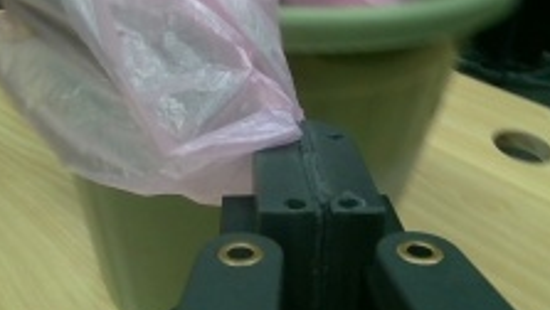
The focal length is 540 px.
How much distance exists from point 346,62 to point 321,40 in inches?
0.79

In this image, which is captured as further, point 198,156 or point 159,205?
point 159,205

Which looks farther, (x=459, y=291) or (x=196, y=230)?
(x=196, y=230)

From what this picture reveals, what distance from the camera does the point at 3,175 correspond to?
1.238 feet

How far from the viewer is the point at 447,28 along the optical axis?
16.9cm

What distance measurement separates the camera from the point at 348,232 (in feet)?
0.254

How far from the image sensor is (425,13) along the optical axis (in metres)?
0.162

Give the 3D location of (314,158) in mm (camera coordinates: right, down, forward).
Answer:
(7, 1, 94)

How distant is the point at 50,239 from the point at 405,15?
266mm

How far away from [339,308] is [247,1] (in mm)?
67

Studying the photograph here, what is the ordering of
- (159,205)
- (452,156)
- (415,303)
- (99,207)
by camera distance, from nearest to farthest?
(415,303) < (159,205) < (99,207) < (452,156)

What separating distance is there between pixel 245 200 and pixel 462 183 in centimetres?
35.5

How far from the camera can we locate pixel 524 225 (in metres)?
0.380

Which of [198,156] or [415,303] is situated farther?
[198,156]

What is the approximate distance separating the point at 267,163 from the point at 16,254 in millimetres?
281

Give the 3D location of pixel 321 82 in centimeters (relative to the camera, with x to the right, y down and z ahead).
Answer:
(1.5, -2.4, 17.4)

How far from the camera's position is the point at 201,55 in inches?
4.19

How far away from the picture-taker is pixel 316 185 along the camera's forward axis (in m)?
0.086

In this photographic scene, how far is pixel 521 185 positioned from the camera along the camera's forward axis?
41.6cm

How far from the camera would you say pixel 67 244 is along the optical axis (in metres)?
0.331

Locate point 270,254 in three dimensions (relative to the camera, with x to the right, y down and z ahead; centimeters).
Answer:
(-0.1, 1.3, 7.0)

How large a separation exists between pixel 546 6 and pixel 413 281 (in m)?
1.994

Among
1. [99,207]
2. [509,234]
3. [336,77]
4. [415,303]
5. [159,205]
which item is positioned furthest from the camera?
[509,234]
